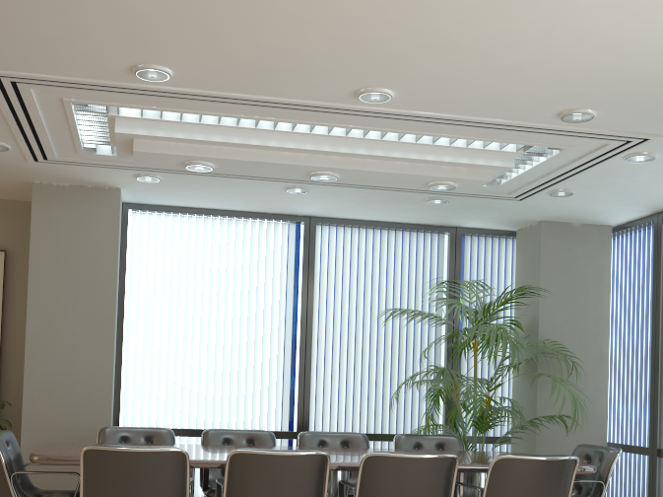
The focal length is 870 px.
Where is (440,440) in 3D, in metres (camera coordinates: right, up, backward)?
(0.99, -1.73, -7.74)

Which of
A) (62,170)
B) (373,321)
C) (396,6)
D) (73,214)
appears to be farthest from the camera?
(373,321)

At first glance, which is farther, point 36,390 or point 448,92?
point 36,390

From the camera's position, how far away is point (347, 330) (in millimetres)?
9269

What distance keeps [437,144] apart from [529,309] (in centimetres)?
327

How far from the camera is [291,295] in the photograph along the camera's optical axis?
9.18m

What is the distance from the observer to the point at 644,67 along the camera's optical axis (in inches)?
194

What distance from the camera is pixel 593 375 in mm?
8962

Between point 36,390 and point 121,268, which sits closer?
point 36,390

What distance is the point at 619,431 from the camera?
9.07 meters

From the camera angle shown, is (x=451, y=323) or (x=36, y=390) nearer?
(x=36, y=390)

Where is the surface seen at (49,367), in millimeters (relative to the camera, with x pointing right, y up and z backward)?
(-2578, -1080, -7812)

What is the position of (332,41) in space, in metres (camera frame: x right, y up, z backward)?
(0.00, 1.06, -4.69)

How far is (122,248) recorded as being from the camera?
877cm

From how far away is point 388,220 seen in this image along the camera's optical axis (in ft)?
30.6

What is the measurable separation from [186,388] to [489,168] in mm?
3951

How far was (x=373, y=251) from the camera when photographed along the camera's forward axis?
9.43 meters

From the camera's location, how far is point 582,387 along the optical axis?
8.92 meters

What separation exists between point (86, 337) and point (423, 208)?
11.4 feet

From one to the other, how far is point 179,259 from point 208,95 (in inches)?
146

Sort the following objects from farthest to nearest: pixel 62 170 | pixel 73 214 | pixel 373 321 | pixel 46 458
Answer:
pixel 373 321
pixel 73 214
pixel 62 170
pixel 46 458

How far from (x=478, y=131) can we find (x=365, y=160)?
87 centimetres

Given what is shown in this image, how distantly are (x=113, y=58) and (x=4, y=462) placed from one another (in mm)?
2714
